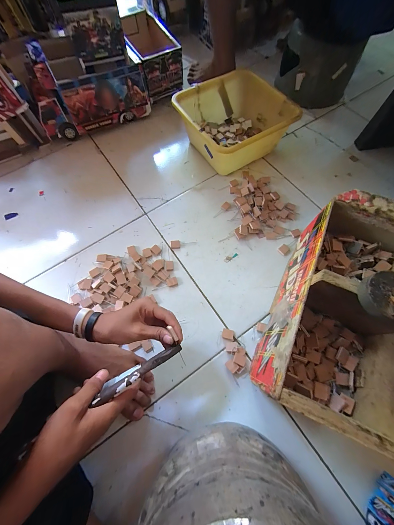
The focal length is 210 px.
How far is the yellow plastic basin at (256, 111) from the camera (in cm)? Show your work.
Opposite edges: (190, 143), (285, 96)
Real span ≈ 31.4 cm
Span in the image = √((285 - 190)² + (143 - 96)²) = 106 px
Distance = focal length × real span / span in the image = 210 × 31.4 / 106 = 62.2 cm
